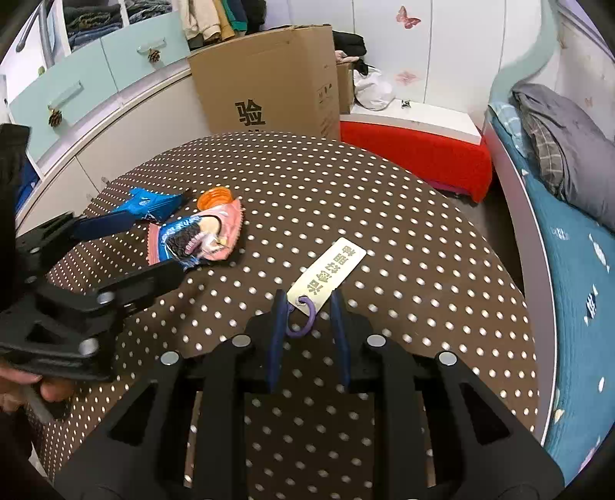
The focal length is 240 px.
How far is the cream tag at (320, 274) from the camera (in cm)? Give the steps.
Actual size ≈ 2.1 cm
Edges: (309, 266), (337, 287)
Apparent size = √((337 - 309)² + (287 - 266)²) = 35 px
Distance = focal length · actual size / apparent size = 240 · 2.1 / 35 = 14.4 cm
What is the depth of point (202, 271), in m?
0.15
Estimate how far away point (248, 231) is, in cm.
17.1
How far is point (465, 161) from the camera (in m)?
0.88
